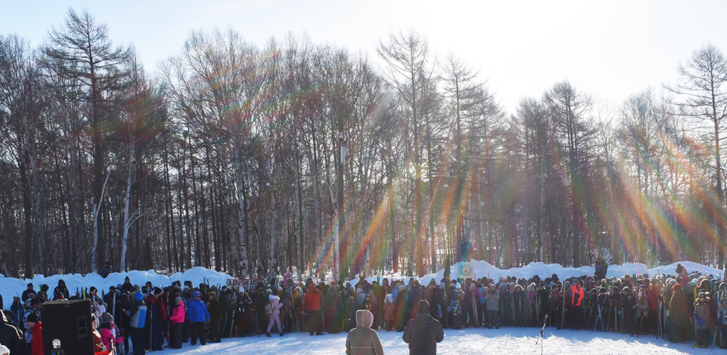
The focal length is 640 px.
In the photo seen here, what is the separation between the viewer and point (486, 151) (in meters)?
40.3

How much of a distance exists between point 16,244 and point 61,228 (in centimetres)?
572

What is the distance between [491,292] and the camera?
18783 mm

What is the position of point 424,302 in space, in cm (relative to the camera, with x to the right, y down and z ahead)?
(85, 173, 888)

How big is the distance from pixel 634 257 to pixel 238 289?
32093 mm

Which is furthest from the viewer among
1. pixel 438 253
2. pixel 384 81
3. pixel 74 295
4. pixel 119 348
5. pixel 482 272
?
pixel 438 253

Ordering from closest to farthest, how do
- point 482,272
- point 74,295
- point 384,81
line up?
point 74,295, point 482,272, point 384,81

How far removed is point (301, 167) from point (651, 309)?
26.6 meters

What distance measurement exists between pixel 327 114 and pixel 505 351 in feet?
69.4

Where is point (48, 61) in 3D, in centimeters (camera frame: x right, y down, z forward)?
(-1519, -558, 3118)

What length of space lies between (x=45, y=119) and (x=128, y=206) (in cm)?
572

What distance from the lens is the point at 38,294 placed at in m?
16.2

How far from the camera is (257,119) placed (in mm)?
31721

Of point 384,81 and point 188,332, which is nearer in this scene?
point 188,332

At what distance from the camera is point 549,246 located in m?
43.6

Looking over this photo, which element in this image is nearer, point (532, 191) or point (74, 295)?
point (74, 295)

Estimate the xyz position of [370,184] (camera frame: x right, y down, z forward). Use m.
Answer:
(0.39, 0.41, 38.12)

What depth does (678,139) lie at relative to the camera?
132 ft

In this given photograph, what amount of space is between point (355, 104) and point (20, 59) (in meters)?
17.1

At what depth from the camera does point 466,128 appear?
37.8m

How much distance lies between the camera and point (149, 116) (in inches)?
1282

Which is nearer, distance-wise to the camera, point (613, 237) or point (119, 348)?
point (119, 348)

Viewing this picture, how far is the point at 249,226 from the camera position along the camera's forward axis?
39786 millimetres
